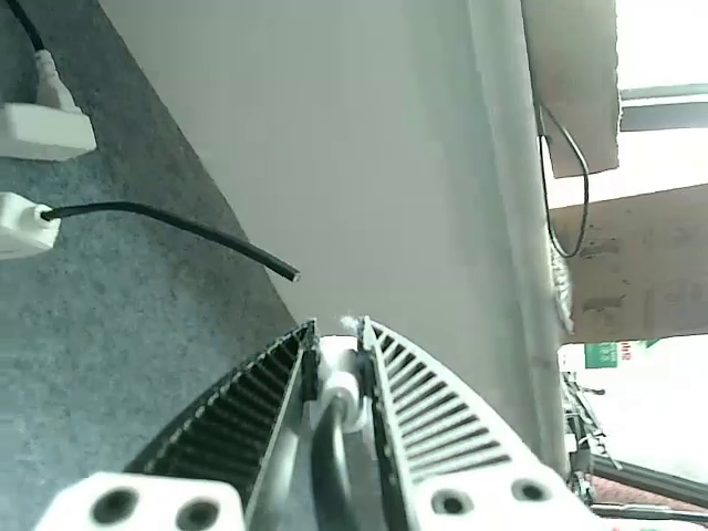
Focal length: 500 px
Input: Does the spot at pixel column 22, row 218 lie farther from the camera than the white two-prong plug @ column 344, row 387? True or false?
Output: True
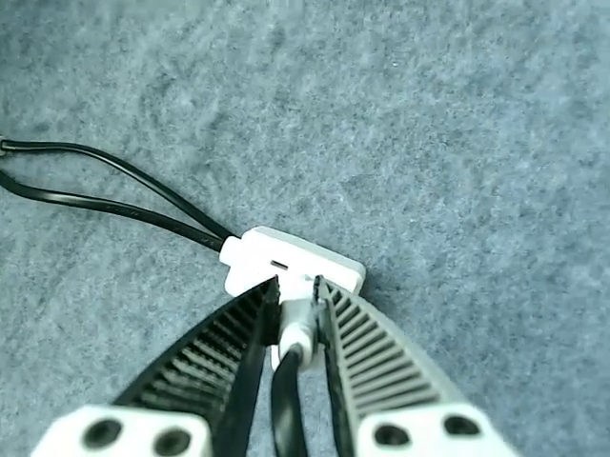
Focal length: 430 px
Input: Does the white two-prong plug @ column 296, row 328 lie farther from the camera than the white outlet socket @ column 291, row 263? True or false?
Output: False
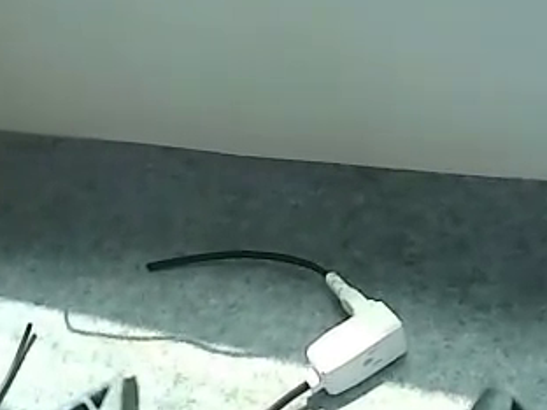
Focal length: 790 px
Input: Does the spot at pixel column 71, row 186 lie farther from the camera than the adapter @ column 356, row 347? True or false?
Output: True
